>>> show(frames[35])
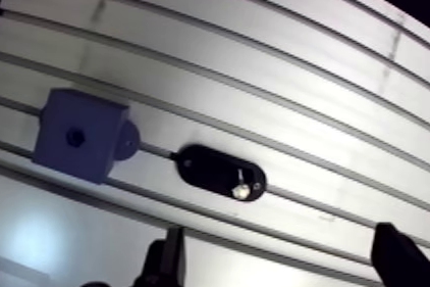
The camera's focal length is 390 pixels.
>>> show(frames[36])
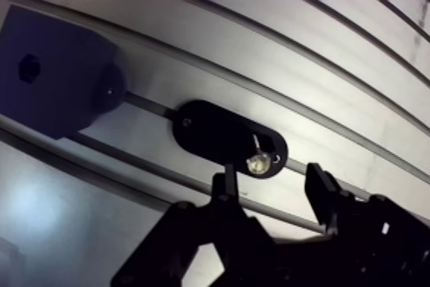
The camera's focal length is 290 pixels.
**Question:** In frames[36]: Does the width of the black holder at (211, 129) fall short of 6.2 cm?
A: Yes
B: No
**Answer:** A

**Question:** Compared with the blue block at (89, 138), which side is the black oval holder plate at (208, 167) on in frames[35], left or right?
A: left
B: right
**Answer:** B

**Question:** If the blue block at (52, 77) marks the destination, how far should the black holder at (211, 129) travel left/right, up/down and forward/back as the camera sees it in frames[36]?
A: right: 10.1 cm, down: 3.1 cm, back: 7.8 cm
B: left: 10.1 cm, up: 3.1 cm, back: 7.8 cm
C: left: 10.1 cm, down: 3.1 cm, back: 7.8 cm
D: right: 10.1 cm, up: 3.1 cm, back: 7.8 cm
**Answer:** B

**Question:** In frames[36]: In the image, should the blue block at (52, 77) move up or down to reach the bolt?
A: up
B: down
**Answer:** B

